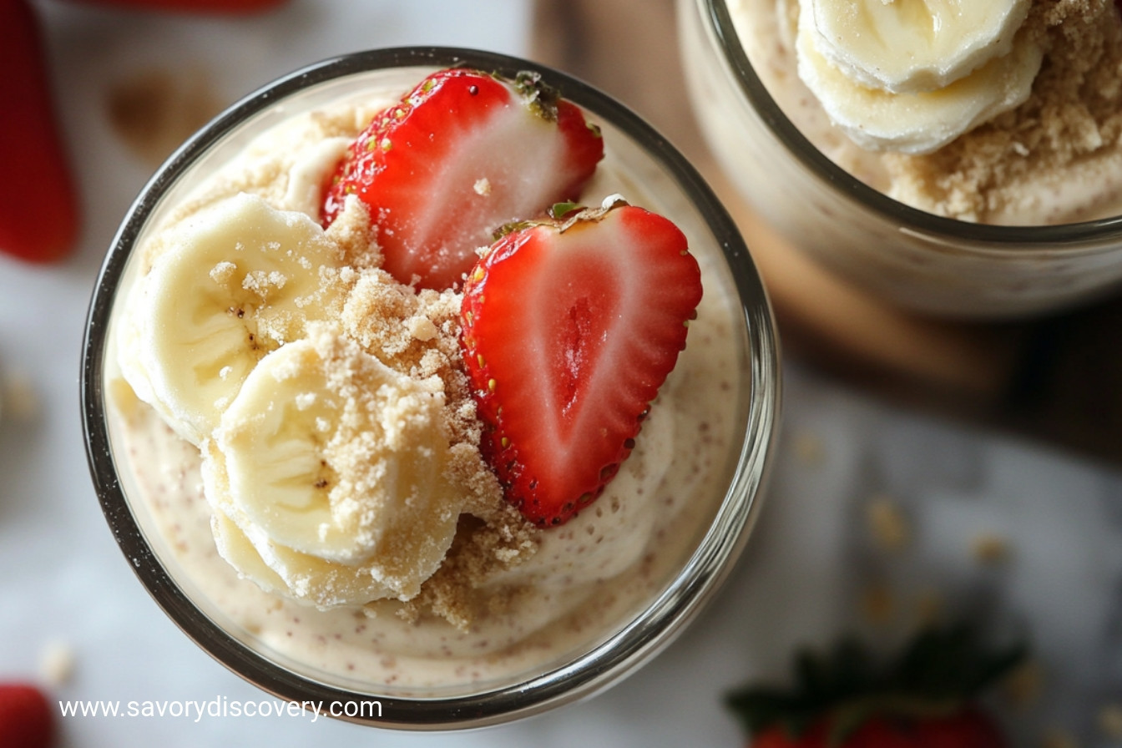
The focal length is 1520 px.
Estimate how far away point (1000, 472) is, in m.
0.260
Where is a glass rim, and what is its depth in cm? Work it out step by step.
Pixel: (534, 686)
Edges: (91, 300), (747, 529)
Span in the image = √((747 − 91)² + (529 − 300)²) = 695 px
Real span ≈ 9.1 cm
Depth = focal length × real span / span in the image = 1520 × 9.1 / 695 = 19.9 cm
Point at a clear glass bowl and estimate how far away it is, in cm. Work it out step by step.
Pixel: (552, 665)
Edges: (92, 452), (776, 396)
Span in the image = √((776 − 92)² + (452 − 396)²) = 686 px
Real span ≈ 9.0 cm
Depth = focal length × real span / span in the image = 1520 × 9.0 / 686 = 19.9 cm
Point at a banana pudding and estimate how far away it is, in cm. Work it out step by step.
Pixel: (429, 406)
Edges: (103, 366), (765, 428)
Span in the image = √((765 − 103)² + (428 − 366)²) = 665 px
Real span ≈ 8.1 cm
Depth = focal length × real span / span in the image = 1520 × 8.1 / 665 = 18.5 cm
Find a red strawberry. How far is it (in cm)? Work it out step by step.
Pixel: (574, 349)
Edges: (523, 512), (619, 201)
Span in the image = √((619 − 523)² + (512 − 201)²) = 325 px
Real span ≈ 3.9 cm
Depth = focal length × real span / span in the image = 1520 × 3.9 / 325 = 18.2 cm
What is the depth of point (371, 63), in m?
0.206
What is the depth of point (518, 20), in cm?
26.3
